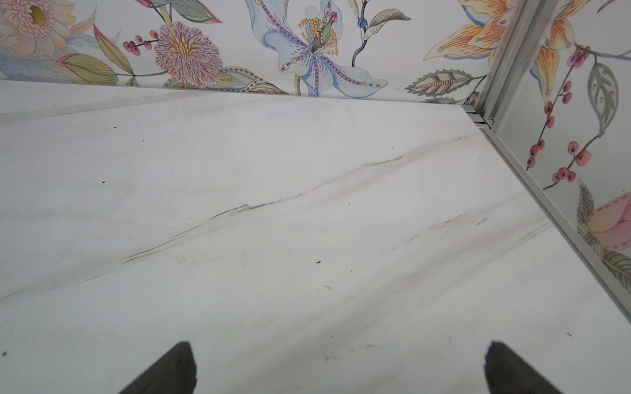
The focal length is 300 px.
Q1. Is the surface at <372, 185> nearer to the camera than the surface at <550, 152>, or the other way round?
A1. The surface at <372, 185>, by the look of it.

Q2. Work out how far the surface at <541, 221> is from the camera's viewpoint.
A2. Estimated at 26.3 cm.

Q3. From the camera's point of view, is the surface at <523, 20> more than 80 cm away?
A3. No.

